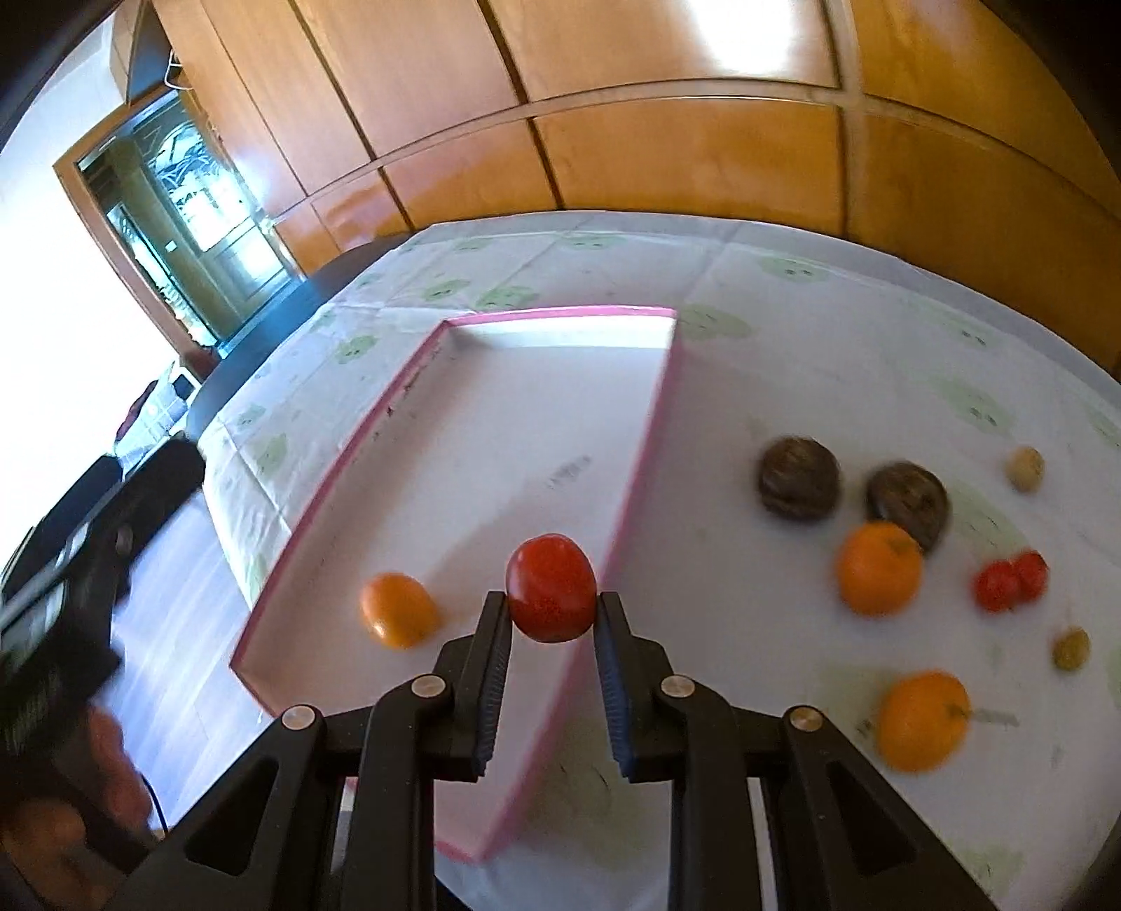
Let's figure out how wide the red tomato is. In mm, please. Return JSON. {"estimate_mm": 25}
